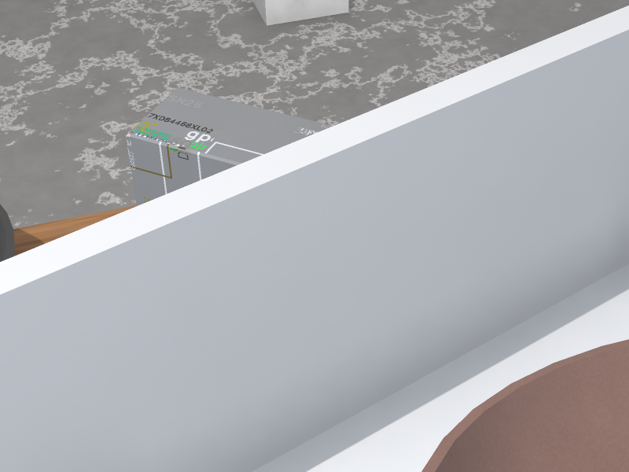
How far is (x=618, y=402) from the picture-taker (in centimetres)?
29.3

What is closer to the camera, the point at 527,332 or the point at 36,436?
the point at 36,436

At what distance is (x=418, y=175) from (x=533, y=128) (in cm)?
4.9

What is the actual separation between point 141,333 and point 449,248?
0.117m

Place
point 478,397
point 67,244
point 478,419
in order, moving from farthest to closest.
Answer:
1. point 478,397
2. point 67,244
3. point 478,419

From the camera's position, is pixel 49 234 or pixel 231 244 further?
pixel 49 234

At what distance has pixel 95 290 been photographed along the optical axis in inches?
11.56

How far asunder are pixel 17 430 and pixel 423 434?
14.8cm

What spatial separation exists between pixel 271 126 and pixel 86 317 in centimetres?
11.3

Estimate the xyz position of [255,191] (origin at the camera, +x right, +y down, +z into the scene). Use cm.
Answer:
(-1.6, -1.2, 30.9)

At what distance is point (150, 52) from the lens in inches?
82.86

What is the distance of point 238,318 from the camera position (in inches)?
13.11

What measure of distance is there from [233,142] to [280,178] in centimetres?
6.6

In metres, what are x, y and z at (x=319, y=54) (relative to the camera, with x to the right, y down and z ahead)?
(0.010, -0.340, 2.085)

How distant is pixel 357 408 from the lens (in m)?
0.396

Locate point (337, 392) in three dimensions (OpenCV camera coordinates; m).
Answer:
(0.008, 0.054, 0.384)

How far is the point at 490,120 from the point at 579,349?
0.113m

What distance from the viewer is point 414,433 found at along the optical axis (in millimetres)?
390

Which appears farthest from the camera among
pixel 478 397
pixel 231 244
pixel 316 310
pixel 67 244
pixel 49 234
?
pixel 49 234

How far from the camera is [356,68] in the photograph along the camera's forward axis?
6.707ft

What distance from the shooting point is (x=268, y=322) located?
34.2 cm

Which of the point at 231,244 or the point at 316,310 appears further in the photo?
the point at 316,310

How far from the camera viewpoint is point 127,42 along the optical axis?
7.002 feet
